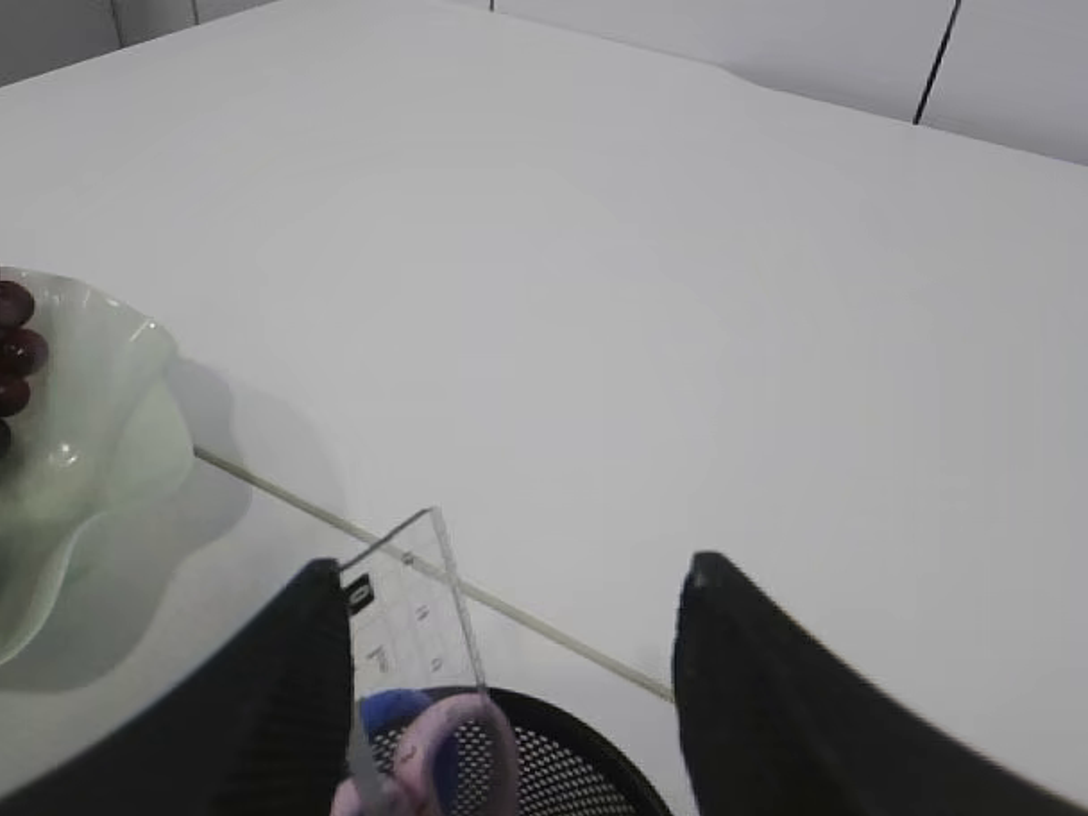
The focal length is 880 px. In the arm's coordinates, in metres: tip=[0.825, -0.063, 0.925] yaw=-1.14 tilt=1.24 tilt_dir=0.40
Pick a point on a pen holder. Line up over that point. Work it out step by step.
Pen holder: at (569, 788)
Where the gripper would land: (481, 768)
Offset right in the picture ≈ 0.017 m
Offset up in the picture ≈ 0.002 m
Picture right, in the arm's axes = (cos(yaw), sin(yaw)) = (cos(-1.14), sin(-1.14)) = (0.418, -0.909)
Picture up, in the arm's axes = (-sin(yaw), cos(yaw)) = (0.909, 0.418)
Move = offset right × picture right + offset up × picture up = 0.017 × (0.418, -0.909) + 0.002 × (0.909, 0.418) = (0.009, -0.015) m
New position = tip + move = (0.825, -0.063) + (0.009, -0.015) = (0.834, -0.078) m
Length of the move = √(0.009² + (-0.015)²) = 0.017 m
Lined up to begin with (within 0.02 m)? 0.017 < 0.02, so yes
